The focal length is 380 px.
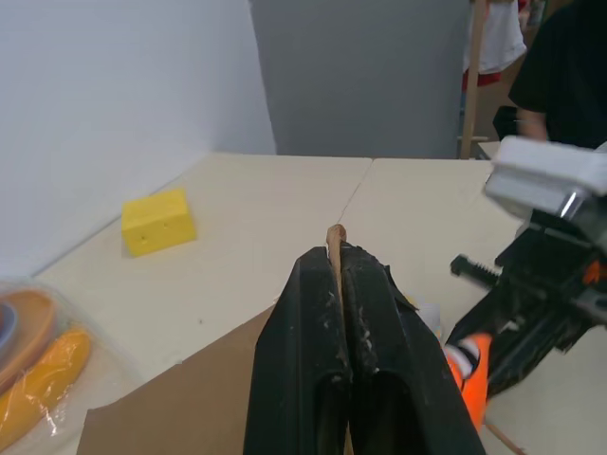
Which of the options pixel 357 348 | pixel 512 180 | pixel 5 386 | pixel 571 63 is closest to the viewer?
pixel 357 348

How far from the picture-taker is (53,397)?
350 millimetres

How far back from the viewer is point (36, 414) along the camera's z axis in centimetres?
33.5

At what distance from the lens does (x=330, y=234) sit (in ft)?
0.317

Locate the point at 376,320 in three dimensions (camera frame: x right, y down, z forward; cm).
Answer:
(1.2, 1.6, 6.4)

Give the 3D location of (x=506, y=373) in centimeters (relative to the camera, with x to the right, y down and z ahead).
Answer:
(8.8, 6.5, 16.4)

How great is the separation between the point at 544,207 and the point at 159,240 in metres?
0.545

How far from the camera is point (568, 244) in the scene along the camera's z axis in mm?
172

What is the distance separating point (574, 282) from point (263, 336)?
16.1 centimetres

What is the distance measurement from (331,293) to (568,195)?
12.4 centimetres

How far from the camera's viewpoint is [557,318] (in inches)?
6.78

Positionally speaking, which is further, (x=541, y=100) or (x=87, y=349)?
(x=541, y=100)

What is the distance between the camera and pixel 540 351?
0.170 metres

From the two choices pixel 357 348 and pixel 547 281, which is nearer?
pixel 357 348

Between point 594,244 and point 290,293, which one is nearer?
point 290,293

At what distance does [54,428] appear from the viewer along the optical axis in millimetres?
333

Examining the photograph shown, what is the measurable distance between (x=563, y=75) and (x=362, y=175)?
0.558 meters

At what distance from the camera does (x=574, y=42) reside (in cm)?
83.4

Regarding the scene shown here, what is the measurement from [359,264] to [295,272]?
0.014 m

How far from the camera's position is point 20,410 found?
327mm

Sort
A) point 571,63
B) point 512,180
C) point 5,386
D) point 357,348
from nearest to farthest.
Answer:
1. point 357,348
2. point 512,180
3. point 5,386
4. point 571,63

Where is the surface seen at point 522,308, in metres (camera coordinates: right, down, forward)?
(0.103, 0.039, 0.178)
